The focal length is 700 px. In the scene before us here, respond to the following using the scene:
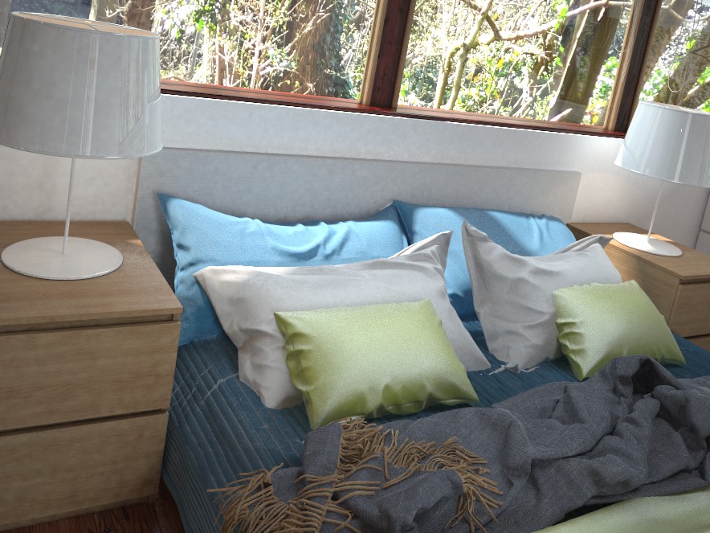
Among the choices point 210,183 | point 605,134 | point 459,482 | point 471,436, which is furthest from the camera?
point 605,134

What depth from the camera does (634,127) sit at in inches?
109

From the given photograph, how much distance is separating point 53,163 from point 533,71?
6.33 feet

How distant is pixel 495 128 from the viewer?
2723 mm

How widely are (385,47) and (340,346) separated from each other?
4.13 feet

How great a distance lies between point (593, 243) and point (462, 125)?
0.67 meters

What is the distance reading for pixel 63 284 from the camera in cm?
166

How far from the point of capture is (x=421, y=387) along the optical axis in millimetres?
1775

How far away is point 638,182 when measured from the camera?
327 centimetres

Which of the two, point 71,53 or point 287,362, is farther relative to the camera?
point 287,362

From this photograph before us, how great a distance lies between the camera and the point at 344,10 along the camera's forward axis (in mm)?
2374

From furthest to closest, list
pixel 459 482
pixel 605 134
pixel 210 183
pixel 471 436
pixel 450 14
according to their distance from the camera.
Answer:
pixel 605 134, pixel 450 14, pixel 210 183, pixel 471 436, pixel 459 482

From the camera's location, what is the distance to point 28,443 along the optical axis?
1.60 m

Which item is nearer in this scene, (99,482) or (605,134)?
(99,482)

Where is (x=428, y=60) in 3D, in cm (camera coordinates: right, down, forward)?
(28, -79, 262)

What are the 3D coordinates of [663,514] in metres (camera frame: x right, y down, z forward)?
(0.62, 0.49, 1.49)

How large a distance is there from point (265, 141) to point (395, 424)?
42.0 inches

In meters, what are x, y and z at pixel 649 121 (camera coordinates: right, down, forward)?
(1.17, -0.57, 2.69)

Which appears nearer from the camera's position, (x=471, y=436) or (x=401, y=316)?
(x=471, y=436)

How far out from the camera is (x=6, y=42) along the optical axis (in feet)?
4.98

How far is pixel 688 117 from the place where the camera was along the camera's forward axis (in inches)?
103

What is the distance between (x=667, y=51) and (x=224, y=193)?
91.4 inches

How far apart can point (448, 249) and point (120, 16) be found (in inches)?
51.5
